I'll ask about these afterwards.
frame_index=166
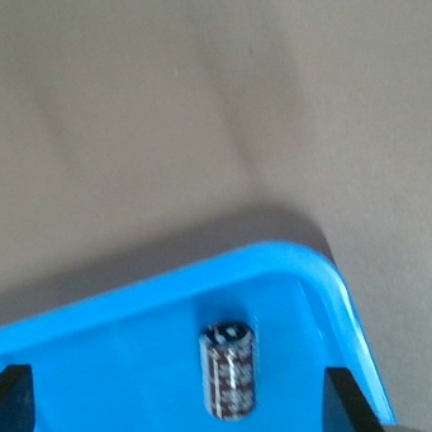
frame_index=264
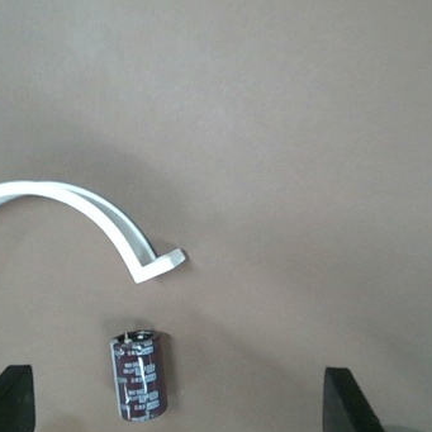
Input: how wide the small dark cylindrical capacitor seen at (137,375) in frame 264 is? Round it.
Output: It measures about 1 inch.
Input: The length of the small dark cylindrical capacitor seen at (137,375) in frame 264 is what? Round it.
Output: 2 inches or so.
